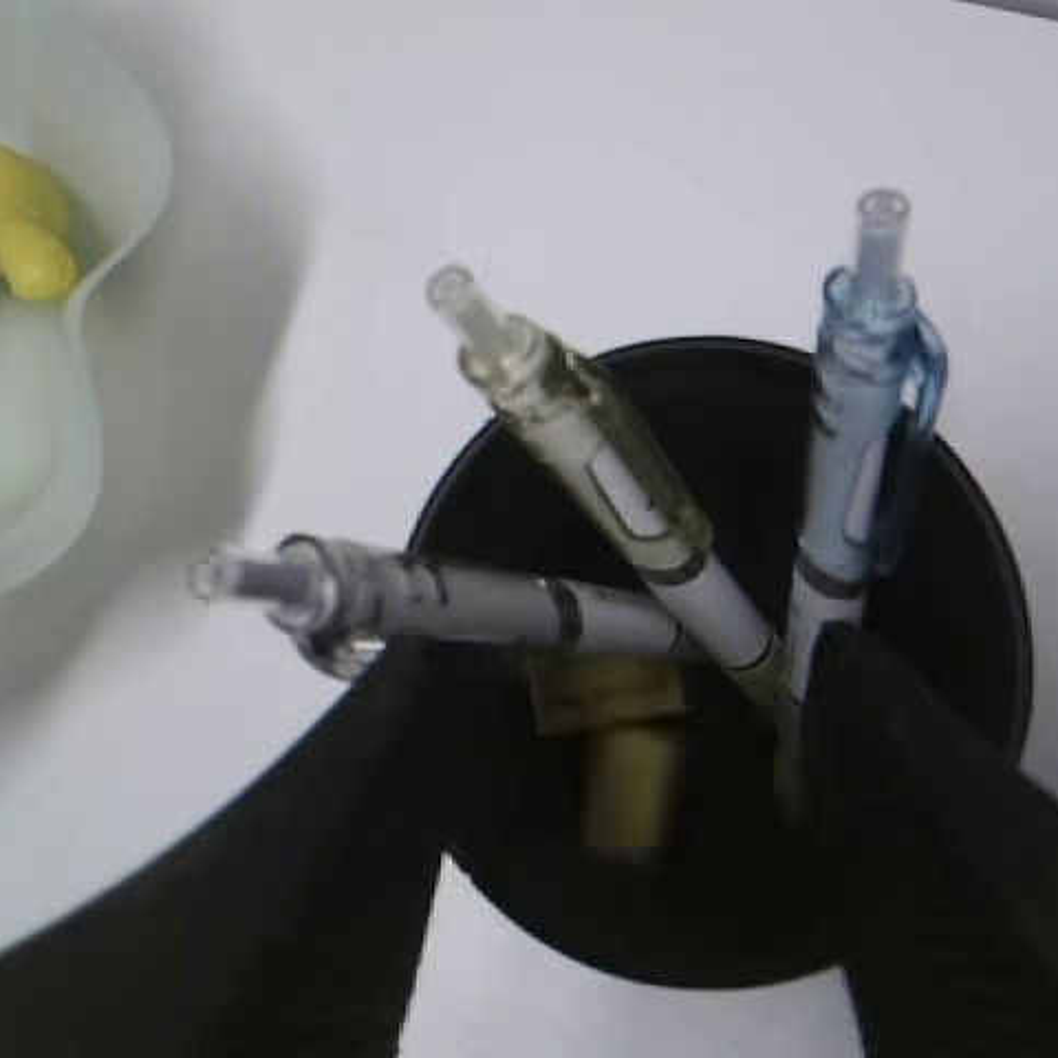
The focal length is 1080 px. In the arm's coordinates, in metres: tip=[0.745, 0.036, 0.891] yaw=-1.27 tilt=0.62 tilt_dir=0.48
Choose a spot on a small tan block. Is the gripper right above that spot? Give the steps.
Small tan block: at (622, 739)
Spot straight below the gripper: (668, 707)
Offset right in the picture ≈ -0.008 m
Offset up in the picture ≈ -0.006 m
Picture right, in the arm's axes = (cos(yaw), sin(yaw)) = (cos(-1.27), sin(-1.27)) = (0.296, -0.955)
Picture up, in the arm's axes = (-sin(yaw), cos(yaw)) = (0.955, 0.296)
Move = offset right · picture right + offset up · picture up = -0.008 · (0.296, -0.955) + (-0.006) · (0.955, 0.296) = (-0.008, 0.006) m
New position = tip + move = (0.745, 0.036) + (-0.008, 0.006) = (0.737, 0.042) m
Distance to move = √((-0.008)² + 0.006²) = 0.010 m
Lined up (within 0.02 m)? 0.010 < 0.02, so yes
